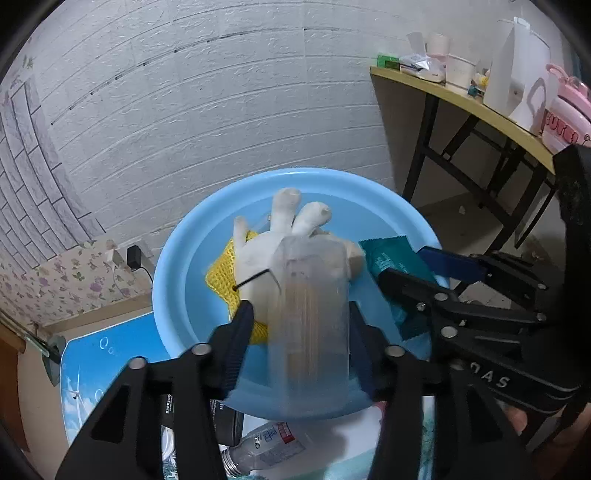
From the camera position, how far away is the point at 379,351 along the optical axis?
74 millimetres

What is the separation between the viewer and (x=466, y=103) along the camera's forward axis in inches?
10.50

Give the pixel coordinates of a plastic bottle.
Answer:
[266, 449]

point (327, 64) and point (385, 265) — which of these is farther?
point (327, 64)

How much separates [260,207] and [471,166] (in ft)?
4.15

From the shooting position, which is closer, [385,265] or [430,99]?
[385,265]

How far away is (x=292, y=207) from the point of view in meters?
0.19

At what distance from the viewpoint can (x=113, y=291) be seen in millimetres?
709

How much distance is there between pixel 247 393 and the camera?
111 millimetres

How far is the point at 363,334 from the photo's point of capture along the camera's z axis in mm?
85

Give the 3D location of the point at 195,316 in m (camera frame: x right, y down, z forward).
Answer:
(-0.087, 0.060, 0.176)

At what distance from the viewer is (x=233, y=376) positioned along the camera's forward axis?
2.93 inches

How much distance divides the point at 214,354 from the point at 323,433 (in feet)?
0.54

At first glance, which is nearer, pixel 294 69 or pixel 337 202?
pixel 337 202

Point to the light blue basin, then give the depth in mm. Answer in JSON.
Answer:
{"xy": [174, 281], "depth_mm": 177}

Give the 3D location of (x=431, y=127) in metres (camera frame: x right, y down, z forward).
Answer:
(0.415, -0.365, 0.533)

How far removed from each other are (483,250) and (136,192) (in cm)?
151.7

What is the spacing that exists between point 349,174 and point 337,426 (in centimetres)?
26.7

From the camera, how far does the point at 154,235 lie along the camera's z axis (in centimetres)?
62.2
